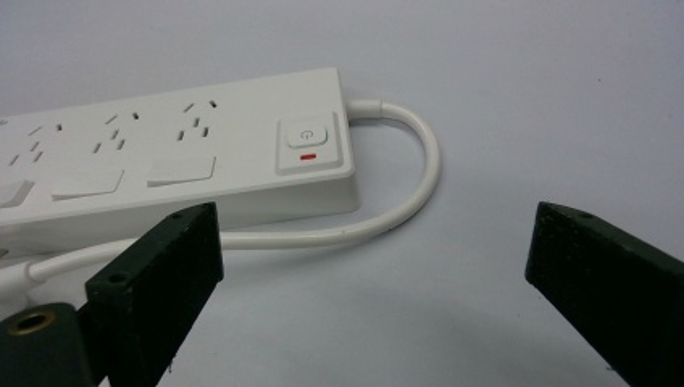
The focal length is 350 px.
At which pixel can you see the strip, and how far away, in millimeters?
[184, 153], 167 millimeters

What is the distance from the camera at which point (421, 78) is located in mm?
225

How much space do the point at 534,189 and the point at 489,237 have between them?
0.04m

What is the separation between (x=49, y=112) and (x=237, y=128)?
125 millimetres

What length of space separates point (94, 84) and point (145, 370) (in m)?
0.28

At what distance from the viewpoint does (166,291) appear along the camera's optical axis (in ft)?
0.23

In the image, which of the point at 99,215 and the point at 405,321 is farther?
the point at 99,215

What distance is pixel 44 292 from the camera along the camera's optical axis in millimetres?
153

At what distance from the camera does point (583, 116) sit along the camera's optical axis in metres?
0.19

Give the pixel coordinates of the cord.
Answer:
[404,203]

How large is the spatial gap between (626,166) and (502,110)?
0.07m

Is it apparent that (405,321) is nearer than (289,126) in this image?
Yes

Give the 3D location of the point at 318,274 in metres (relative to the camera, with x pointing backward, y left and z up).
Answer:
(-0.144, 0.009, -0.034)

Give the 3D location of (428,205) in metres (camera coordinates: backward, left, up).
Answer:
(-0.160, -0.040, -0.006)

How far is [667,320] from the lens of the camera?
6.0cm

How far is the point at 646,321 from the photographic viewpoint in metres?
0.06

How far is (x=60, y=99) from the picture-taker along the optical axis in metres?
0.26

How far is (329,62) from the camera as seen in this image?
251 mm

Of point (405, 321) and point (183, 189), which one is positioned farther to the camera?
point (183, 189)
